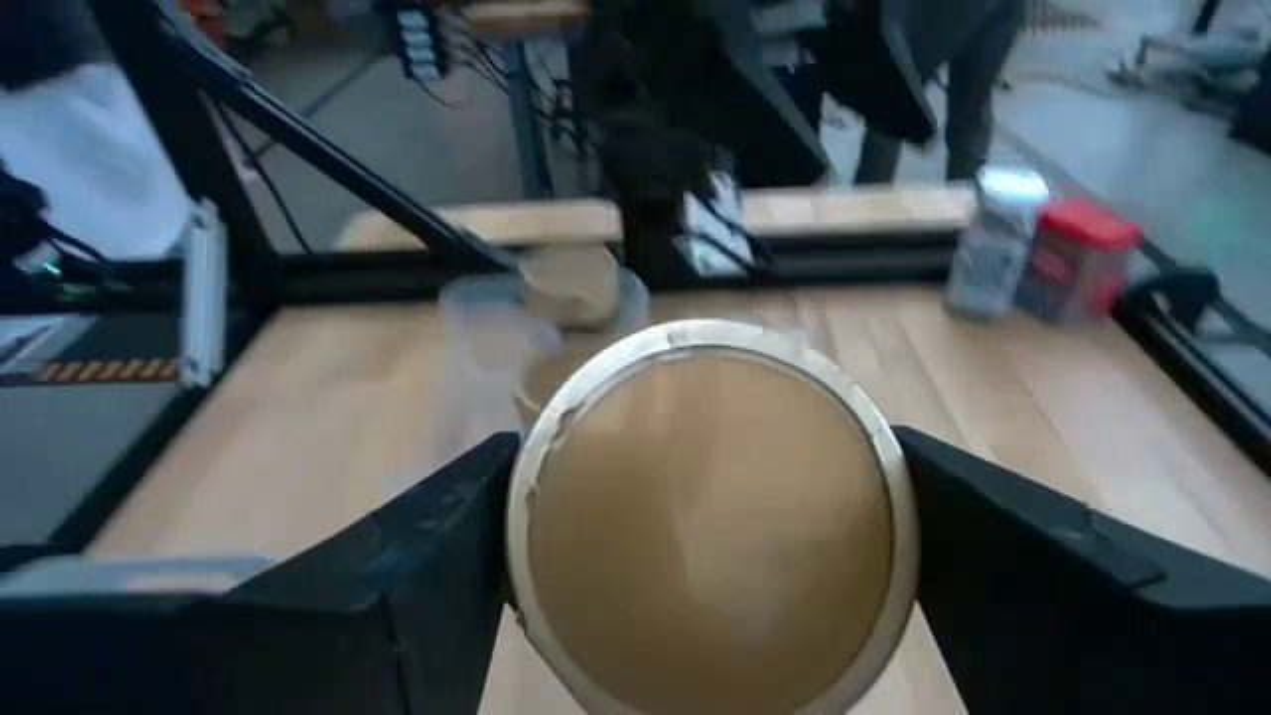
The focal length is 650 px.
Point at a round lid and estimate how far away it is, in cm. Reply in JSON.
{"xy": [711, 533], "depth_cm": 8.9}
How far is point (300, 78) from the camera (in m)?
3.831
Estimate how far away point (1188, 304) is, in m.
0.496
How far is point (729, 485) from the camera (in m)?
0.091
